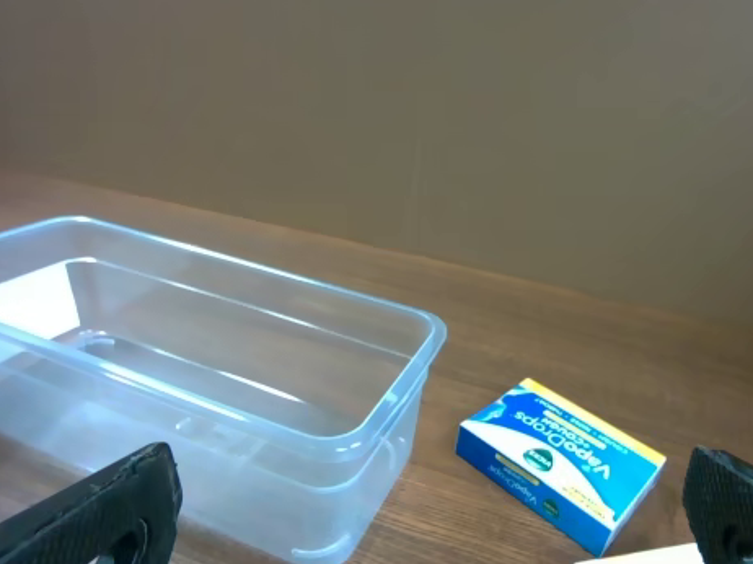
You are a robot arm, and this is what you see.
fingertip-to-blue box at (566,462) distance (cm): 26
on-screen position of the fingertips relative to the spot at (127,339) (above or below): below
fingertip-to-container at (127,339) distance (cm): 42
